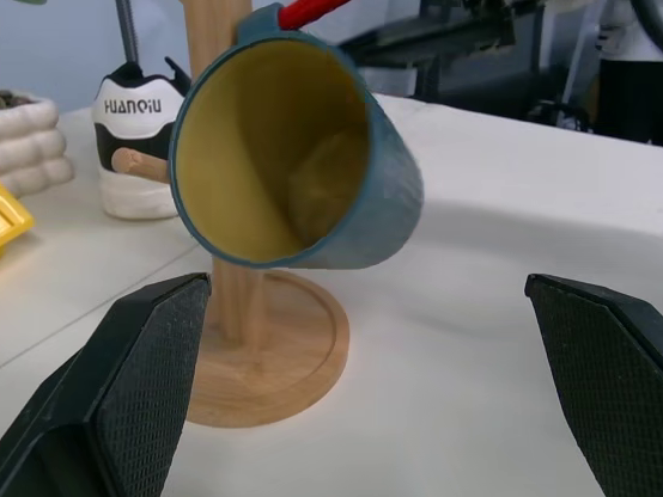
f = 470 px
what is distance of the point at <28, 180> to the camera
A rough figure will do. Tell me briefly.
About 450 millimetres.
Does the point at <120, 311> or the point at <180, 178> sit farther from the camera? Tell me briefly.
The point at <180, 178>.
How far is the point at <255, 370> from where the picture was taken? A rough figure will do. Tell me briefly.
About 257 millimetres from the camera.
Which of the point at <241, 93> and the point at <107, 78> is at the front, depth-wise? Answer in a sentence.
The closer one is the point at <241, 93>.
Estimate how far from the lens the point at <262, 170> is. A rough figure will do. Tell me briefly.
Maybe 214 millimetres.
